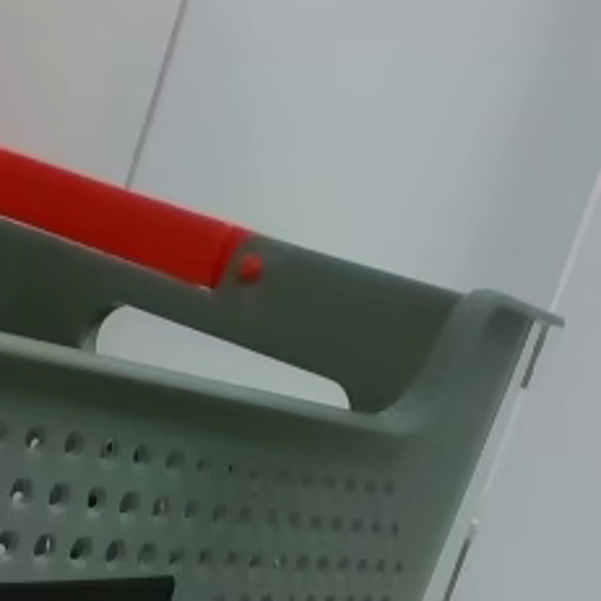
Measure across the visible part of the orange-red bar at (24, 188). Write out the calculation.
True span ≈ 2.2 cm
Edges: (14, 220), (33, 161)
Span in pixels = √((33 - 14)² + (220 - 161)²) = 62 px
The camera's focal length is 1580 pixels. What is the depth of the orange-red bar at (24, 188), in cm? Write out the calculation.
Distance from the camera = focal length · true span / span in pixels = 1580 · 2.2 / 62 = 56.1 cm
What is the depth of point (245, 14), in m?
0.656
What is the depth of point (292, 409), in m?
0.332
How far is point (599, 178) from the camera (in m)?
0.917
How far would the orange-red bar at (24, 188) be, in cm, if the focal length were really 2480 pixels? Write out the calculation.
Distance from the camera = focal length · true span / span in pixels = 2480 · 2.2 / 62 = 88.0 cm
